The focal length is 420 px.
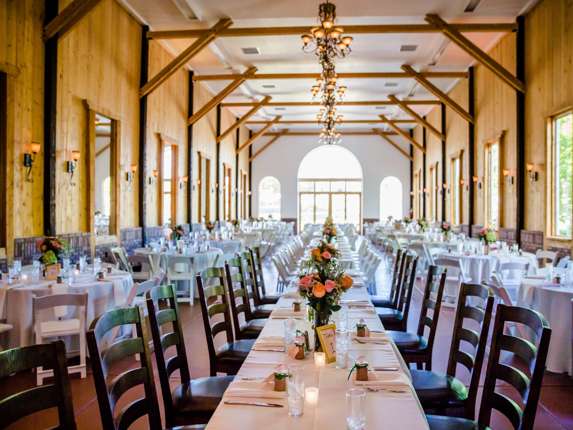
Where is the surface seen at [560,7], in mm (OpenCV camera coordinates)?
(4921, -3728, 7403)

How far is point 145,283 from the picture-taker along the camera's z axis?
3.94 meters

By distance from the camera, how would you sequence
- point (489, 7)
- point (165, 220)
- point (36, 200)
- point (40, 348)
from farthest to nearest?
point (165, 220)
point (489, 7)
point (36, 200)
point (40, 348)

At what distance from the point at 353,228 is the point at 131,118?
1000cm

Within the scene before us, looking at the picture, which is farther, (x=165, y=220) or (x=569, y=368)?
(x=165, y=220)

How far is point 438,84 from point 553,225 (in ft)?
25.3

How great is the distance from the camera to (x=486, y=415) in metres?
2.08

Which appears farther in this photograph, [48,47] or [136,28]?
[136,28]

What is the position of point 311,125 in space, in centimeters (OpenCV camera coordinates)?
(129, -461, 2161)

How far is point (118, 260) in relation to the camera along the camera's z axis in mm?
8007

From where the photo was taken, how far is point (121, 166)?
896 cm

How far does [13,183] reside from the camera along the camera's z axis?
5885 mm

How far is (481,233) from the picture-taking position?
7169mm

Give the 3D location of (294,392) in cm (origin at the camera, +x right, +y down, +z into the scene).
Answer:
(3, 68, 161)

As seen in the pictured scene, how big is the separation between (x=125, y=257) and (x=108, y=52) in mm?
4100

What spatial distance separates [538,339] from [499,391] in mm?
1957

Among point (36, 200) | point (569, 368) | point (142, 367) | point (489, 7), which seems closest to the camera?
point (142, 367)

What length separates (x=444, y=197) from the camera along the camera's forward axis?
15.7m

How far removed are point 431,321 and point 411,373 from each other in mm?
630

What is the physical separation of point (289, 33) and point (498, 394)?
340 inches

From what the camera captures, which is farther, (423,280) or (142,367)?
(423,280)

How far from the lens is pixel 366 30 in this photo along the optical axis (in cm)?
896

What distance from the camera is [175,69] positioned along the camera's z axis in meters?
9.53
